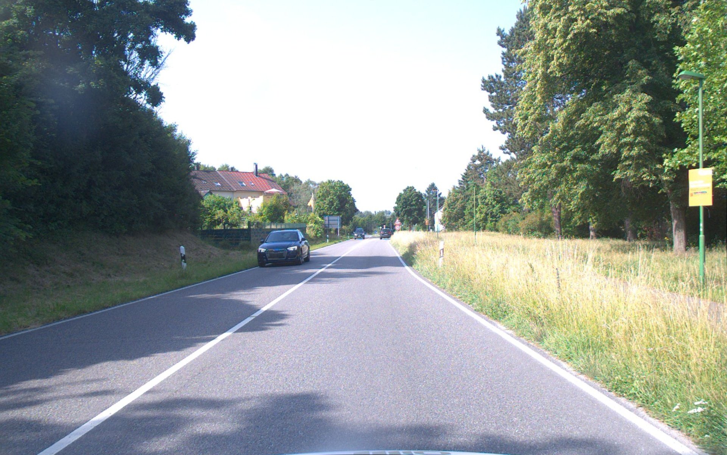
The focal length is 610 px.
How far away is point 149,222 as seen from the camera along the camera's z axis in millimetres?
29469

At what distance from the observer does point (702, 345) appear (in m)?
6.14

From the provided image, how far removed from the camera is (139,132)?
2555 cm

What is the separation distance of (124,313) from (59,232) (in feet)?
37.5

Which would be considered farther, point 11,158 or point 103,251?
point 103,251

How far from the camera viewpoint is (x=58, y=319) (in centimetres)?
1100

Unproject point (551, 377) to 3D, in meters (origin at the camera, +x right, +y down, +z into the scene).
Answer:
(1.86, 1.49, 6.25)

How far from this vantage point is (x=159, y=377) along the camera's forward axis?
243 inches

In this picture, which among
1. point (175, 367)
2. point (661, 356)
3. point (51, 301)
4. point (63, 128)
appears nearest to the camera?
point (661, 356)

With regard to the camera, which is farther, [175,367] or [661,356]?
[175,367]

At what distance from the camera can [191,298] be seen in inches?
546

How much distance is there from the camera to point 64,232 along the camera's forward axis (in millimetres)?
21638

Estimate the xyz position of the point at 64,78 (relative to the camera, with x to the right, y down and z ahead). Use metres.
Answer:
(-10.17, -4.60, 20.39)

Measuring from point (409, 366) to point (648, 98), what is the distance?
72.1 feet

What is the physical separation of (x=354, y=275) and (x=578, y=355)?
12.3m

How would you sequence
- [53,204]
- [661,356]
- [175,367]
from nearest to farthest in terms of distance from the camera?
[661,356]
[175,367]
[53,204]

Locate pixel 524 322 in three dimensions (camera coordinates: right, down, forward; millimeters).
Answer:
(2285, 1386, 9019)

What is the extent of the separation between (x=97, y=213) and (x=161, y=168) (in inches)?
173

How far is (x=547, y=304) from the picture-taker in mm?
9172

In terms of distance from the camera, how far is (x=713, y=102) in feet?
54.3

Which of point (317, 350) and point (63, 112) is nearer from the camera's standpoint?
point (317, 350)

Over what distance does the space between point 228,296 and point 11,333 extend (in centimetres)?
491

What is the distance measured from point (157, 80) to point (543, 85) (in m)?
17.2
